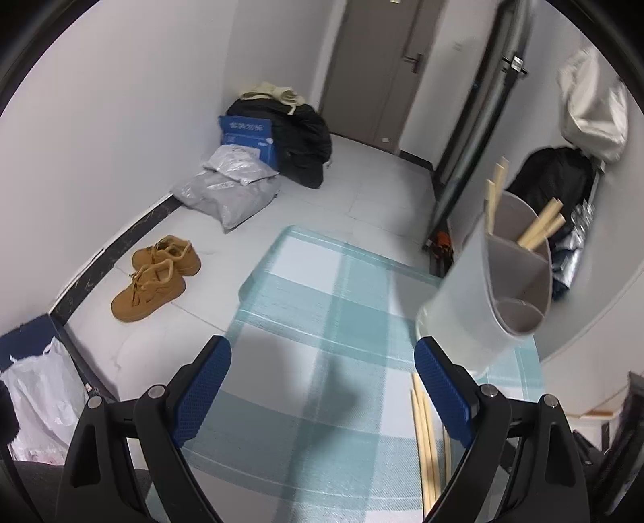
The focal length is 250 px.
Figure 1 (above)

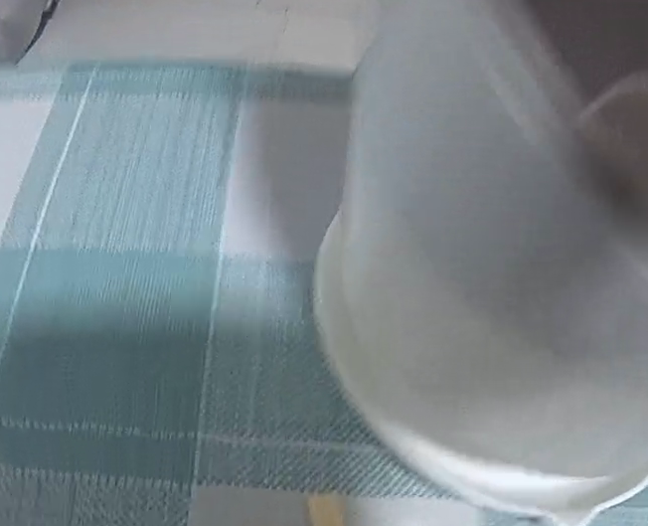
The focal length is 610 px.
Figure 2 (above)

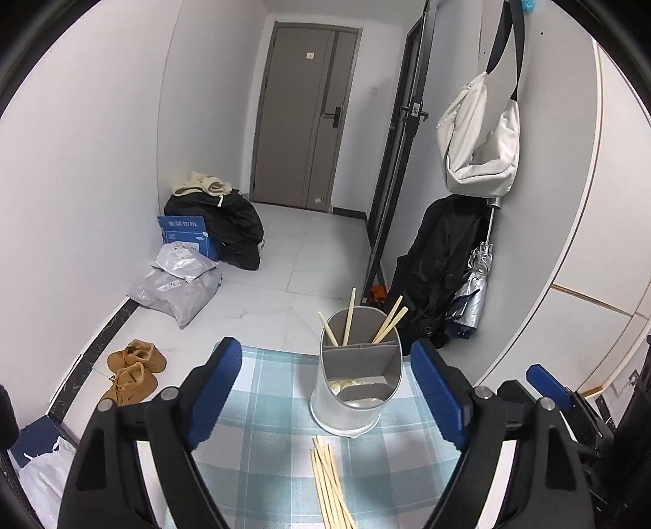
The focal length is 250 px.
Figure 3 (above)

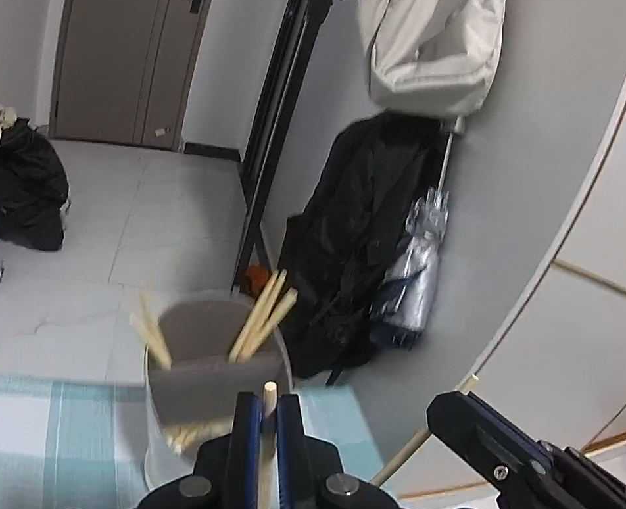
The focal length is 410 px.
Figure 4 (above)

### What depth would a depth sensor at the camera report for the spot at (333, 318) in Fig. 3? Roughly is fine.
32 centimeters.

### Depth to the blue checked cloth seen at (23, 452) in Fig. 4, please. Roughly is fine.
28 centimeters.

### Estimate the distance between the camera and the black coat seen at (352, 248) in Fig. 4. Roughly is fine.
56 centimeters.

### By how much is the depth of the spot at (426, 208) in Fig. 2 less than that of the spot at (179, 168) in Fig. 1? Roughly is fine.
77 centimeters.

